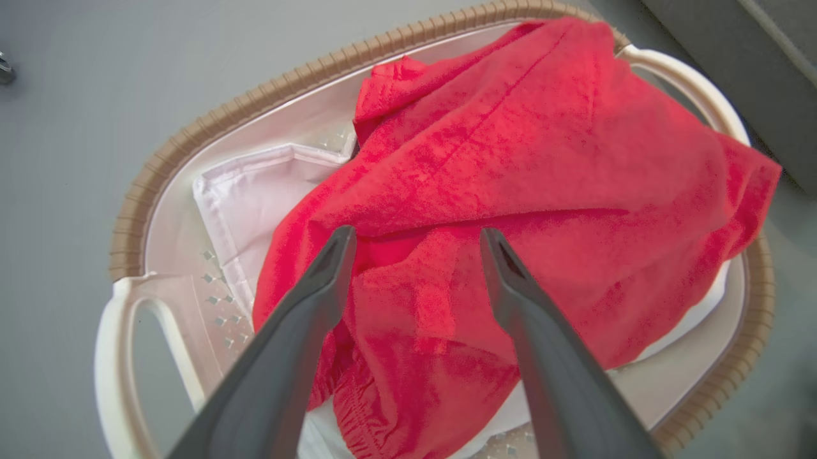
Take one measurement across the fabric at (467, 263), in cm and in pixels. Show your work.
Actual span ≈ 20.5 cm
Edges: (336, 415), (633, 74)
Span in the image = √((633 - 336)² + (415 - 74)²) = 452 px
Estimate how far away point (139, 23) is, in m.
0.326
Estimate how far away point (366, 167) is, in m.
0.156
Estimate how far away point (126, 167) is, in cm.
29.2
